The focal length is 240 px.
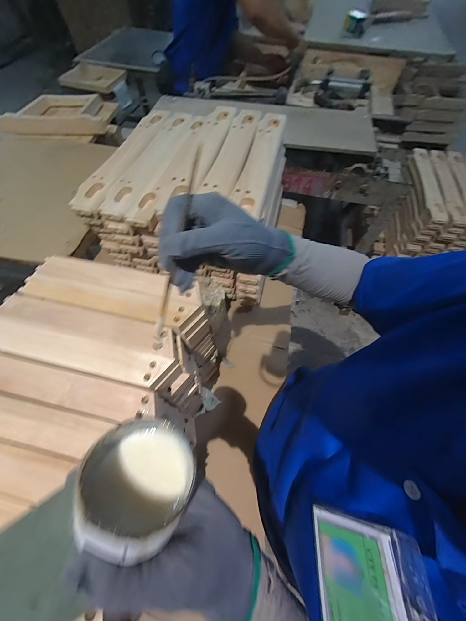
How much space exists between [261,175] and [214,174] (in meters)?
0.15

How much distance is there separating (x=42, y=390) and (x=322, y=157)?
3.545ft

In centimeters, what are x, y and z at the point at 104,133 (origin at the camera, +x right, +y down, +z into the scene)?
(-65.3, -89.7, 119.1)

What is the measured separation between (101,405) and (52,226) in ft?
2.56

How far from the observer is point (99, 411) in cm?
29.4

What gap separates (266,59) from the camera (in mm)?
1330

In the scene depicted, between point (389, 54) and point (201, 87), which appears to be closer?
point (201, 87)

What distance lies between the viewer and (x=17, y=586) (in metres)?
0.14

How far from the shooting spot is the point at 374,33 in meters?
1.57

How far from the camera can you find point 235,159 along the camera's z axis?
63.3 centimetres

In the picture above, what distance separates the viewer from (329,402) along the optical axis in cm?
26.6

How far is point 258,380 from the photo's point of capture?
64.4 centimetres

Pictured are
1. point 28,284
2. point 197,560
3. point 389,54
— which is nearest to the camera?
point 197,560

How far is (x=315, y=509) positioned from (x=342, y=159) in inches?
41.67

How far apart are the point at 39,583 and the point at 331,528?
20.8 centimetres

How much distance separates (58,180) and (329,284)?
110.2 centimetres

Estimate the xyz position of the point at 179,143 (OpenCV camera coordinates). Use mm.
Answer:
(-155, -483, 682)

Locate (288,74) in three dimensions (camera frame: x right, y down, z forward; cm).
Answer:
(28.7, -120.9, 120.5)

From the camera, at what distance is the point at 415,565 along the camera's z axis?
151 mm

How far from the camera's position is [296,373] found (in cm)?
50.6

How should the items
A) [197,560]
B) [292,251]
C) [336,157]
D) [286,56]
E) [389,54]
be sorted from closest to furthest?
[197,560], [292,251], [336,157], [286,56], [389,54]

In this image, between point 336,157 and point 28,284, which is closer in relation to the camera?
point 28,284

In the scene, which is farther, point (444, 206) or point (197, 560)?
point (444, 206)
